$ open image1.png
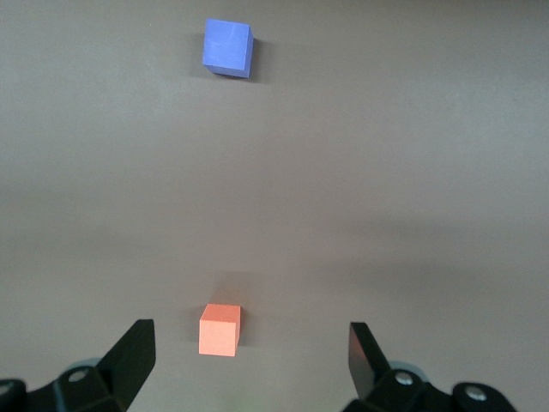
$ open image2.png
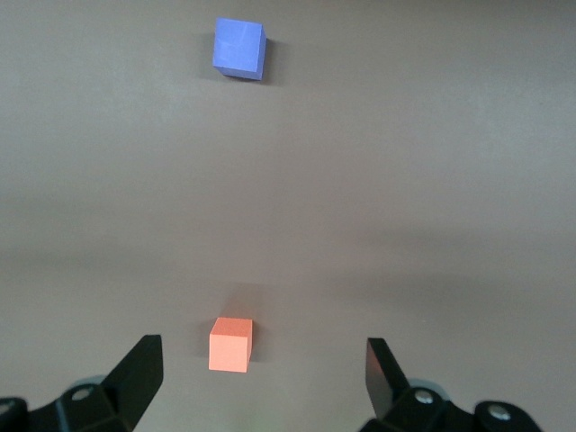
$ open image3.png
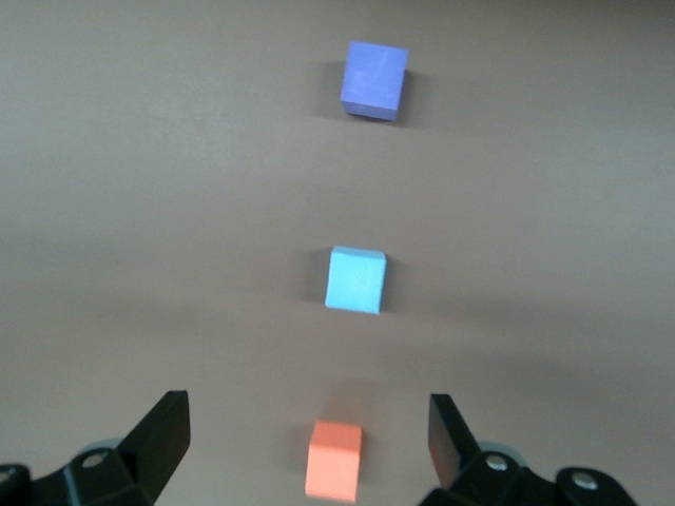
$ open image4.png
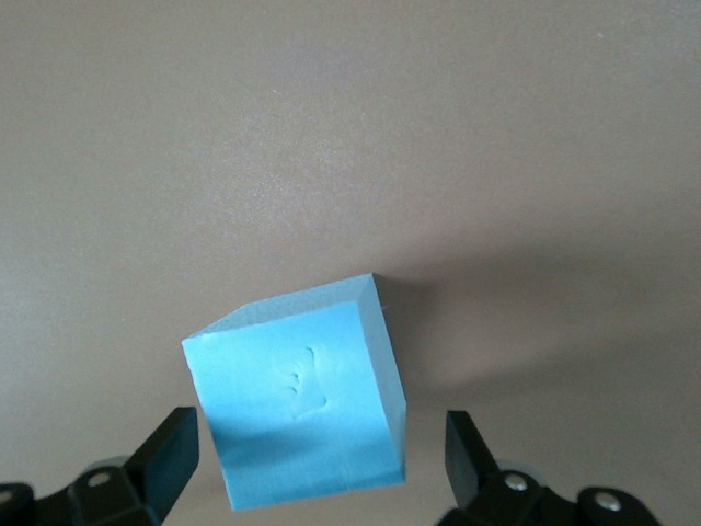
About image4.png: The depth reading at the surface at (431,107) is 6.9 inches.
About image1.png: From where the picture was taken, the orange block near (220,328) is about 21.4 inches away.
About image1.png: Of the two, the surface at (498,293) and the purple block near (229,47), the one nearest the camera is the purple block near (229,47).
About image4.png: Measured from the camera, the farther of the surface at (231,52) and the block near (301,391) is the surface at (231,52).
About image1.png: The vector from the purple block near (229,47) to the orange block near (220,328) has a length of 16.9 inches.
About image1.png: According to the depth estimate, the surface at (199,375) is 24.7 inches from the camera.
